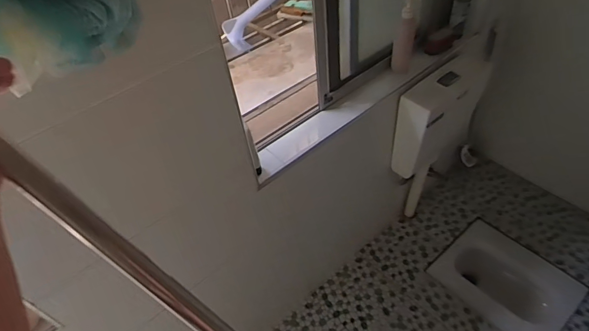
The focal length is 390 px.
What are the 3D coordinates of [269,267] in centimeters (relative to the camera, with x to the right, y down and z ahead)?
(-10.5, 43.6, 164.2)

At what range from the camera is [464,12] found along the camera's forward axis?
4.507ft

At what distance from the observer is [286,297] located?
5.263ft

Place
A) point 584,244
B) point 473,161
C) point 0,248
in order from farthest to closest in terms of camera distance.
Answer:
point 473,161 > point 584,244 > point 0,248

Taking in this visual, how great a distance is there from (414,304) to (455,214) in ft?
1.837

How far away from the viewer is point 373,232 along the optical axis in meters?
1.808

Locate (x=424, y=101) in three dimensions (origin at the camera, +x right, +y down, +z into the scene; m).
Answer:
(0.442, -0.217, 1.306)

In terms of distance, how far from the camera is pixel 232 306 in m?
1.548

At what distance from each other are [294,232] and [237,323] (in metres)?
0.449

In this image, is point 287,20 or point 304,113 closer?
point 304,113

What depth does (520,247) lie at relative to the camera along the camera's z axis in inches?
69.51

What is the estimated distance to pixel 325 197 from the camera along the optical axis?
1781mm

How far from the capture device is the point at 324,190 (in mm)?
1786

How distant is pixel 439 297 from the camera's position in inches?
62.83

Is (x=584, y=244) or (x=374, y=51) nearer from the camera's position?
(x=374, y=51)

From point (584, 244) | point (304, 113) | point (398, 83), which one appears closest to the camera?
point (304, 113)

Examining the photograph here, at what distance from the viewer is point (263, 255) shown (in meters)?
1.646

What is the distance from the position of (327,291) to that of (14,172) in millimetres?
1547

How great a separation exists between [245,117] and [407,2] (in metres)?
0.622

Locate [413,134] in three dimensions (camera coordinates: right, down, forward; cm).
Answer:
(40.9, -10.5, 132.4)

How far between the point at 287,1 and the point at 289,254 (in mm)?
1182

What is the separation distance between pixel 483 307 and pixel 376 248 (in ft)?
1.645

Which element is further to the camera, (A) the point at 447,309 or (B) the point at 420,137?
(A) the point at 447,309
